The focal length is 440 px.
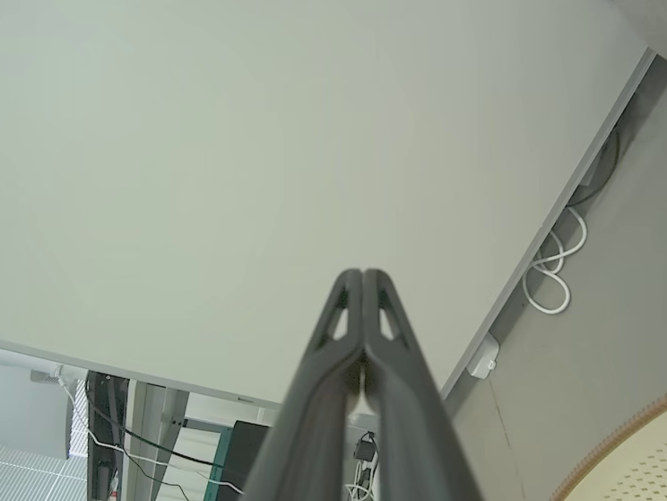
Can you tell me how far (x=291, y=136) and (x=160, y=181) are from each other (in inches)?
9.13

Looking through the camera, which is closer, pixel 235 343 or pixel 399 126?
pixel 399 126

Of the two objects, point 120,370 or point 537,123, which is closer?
point 537,123

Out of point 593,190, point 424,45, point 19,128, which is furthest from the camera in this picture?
point 593,190

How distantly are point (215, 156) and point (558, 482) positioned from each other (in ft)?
2.50

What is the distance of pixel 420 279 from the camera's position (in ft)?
2.74

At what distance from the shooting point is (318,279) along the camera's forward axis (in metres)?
0.84

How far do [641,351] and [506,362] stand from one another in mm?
341

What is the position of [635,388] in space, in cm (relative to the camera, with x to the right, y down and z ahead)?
(42.6, 19.5, 58.0)

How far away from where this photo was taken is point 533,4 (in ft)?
1.98

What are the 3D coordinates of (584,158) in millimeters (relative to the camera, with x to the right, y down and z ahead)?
(424, -156, 711)

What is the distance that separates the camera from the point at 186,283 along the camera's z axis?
33.28 inches

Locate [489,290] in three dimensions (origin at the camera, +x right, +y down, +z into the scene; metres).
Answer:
(0.308, 0.079, 0.848)

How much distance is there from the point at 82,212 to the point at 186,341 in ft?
1.04

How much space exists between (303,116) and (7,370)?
1.08 metres

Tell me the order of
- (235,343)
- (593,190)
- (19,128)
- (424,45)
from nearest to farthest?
(424,45) → (19,128) → (593,190) → (235,343)

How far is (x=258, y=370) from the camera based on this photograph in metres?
0.96

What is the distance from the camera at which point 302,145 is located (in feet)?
2.33

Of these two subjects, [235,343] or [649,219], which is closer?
[649,219]

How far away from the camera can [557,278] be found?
806mm

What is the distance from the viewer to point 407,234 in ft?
2.58

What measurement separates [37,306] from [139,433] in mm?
460

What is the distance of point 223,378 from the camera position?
969mm
